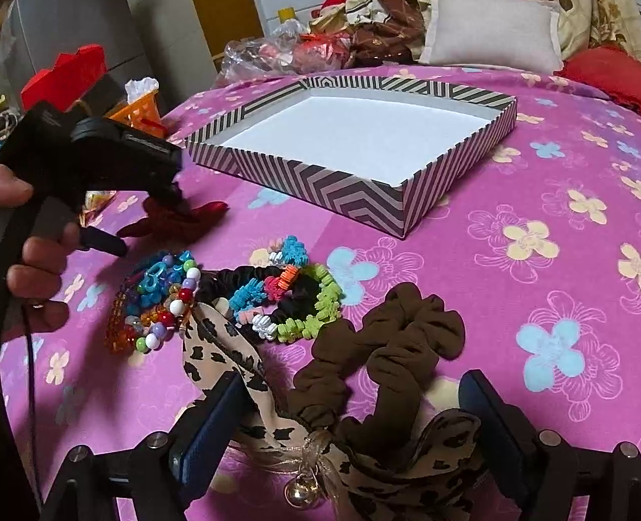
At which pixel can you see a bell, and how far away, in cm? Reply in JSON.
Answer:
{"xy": [302, 491], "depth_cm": 9.2}

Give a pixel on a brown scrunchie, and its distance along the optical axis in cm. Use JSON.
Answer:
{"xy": [389, 353], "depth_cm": 11.5}

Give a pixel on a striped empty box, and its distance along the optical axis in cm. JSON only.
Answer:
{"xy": [359, 138], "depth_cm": 29.5}

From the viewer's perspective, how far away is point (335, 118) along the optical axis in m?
0.351

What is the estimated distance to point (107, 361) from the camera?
17.1 cm

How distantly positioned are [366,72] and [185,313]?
623 millimetres

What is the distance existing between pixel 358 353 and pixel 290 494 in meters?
0.066

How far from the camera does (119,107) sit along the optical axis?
468 mm

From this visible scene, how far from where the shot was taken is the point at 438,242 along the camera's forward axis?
0.171 metres

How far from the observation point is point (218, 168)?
0.324 metres

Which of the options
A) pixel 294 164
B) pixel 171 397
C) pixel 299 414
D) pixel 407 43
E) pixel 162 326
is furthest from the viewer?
pixel 407 43

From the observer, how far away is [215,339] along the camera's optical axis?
0.409ft

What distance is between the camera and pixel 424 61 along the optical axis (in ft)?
2.313

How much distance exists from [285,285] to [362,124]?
24.1cm

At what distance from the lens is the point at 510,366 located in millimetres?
108

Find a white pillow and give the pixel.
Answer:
(489,28)

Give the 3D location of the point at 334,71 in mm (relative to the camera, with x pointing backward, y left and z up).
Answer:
(-649, -24, 460)

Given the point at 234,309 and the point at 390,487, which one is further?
the point at 234,309

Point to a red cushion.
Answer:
(630, 83)

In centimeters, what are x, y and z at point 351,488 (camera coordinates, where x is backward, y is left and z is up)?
(-7.8, -0.8, -7.1)

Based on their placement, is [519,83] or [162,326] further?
[519,83]

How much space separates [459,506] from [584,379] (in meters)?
0.080
